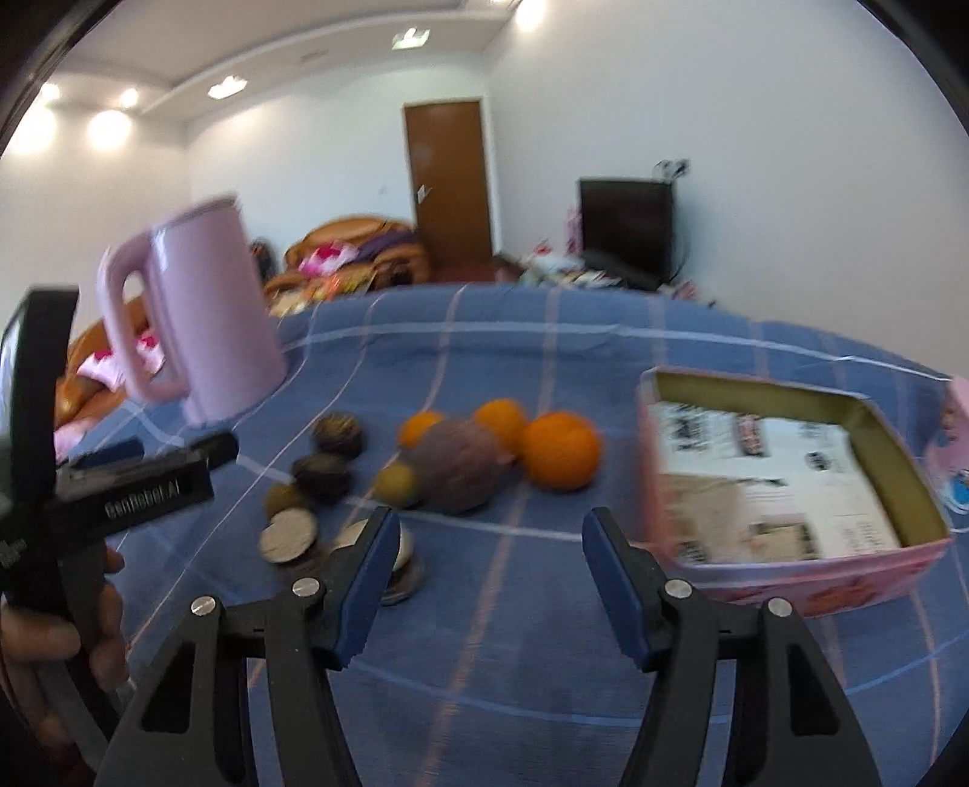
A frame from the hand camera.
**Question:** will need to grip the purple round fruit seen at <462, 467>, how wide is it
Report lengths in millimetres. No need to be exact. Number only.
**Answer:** 50

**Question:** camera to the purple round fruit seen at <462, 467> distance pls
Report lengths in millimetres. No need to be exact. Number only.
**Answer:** 177

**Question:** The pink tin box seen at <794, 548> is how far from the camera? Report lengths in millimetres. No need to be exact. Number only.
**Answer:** 143

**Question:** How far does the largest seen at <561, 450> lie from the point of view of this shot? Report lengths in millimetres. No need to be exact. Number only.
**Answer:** 192

